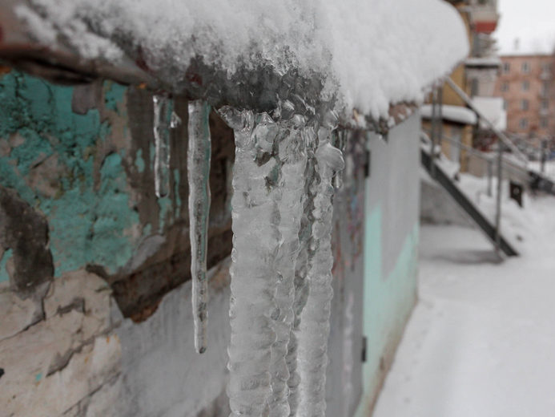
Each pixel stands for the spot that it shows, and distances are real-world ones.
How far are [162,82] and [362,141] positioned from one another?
9.68 ft

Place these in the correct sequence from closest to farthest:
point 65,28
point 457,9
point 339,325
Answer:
point 65,28 < point 339,325 < point 457,9

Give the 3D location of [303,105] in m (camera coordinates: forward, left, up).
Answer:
(1.05, -0.05, 0.21)

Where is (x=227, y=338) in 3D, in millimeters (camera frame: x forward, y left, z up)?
(1816, 172, -447)

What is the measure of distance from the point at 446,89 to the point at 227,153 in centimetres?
1049

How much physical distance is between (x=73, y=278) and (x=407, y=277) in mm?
4688

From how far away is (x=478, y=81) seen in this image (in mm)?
12802

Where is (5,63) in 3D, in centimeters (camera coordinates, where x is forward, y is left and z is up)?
(48, 25, 13)

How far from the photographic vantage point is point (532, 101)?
40112mm

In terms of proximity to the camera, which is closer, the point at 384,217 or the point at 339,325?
the point at 339,325

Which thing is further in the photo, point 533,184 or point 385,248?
point 533,184

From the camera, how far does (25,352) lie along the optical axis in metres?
1.02

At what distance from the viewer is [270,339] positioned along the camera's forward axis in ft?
3.59

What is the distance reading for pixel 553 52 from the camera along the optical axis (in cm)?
3446

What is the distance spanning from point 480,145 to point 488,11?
372cm

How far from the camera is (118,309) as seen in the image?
127 centimetres

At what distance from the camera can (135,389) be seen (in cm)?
132

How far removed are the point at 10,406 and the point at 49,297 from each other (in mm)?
214

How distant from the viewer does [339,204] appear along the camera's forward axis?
2.88m

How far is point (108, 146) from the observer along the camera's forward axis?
1174 millimetres

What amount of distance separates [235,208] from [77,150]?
0.36 m

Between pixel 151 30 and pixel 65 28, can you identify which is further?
pixel 151 30

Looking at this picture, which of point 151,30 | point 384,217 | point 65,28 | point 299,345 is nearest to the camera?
point 65,28
